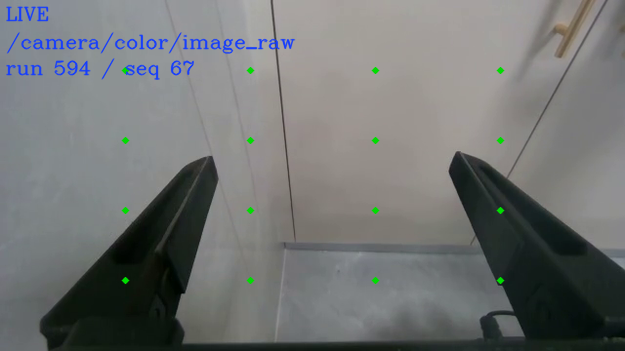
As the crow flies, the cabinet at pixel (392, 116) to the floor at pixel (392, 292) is 46 centimetres.
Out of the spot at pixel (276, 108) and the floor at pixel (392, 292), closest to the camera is the spot at pixel (276, 108).
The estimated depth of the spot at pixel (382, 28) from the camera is 39 centimetres.
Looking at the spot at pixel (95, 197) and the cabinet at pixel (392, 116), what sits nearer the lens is the spot at pixel (95, 197).
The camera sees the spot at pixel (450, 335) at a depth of 70 centimetres.
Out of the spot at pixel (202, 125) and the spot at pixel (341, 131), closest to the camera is the spot at pixel (202, 125).
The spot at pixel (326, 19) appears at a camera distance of 38 centimetres.
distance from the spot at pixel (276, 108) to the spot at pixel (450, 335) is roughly 62 centimetres
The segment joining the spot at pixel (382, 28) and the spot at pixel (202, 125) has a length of 26 centimetres.
